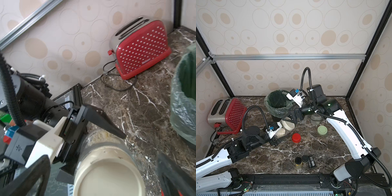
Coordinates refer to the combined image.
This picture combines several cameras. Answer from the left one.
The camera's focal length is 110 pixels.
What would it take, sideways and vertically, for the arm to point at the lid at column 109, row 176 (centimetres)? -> right 0.7 / down 3.6
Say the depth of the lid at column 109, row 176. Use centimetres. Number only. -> 11.8
